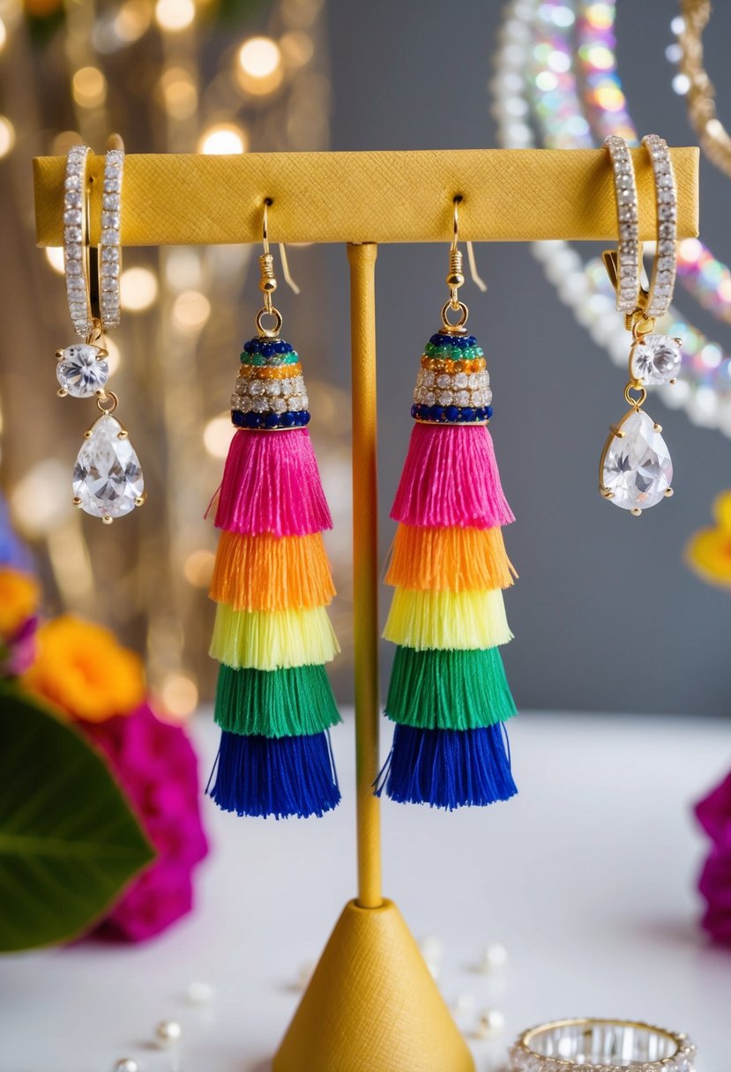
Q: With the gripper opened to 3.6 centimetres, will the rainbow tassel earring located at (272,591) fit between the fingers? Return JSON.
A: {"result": true}
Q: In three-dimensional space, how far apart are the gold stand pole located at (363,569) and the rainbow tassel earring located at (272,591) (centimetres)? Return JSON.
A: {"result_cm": 1.7}
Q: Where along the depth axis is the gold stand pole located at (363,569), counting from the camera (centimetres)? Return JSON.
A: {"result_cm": 27.8}
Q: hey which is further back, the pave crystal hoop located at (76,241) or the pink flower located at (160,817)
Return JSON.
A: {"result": "pink flower"}
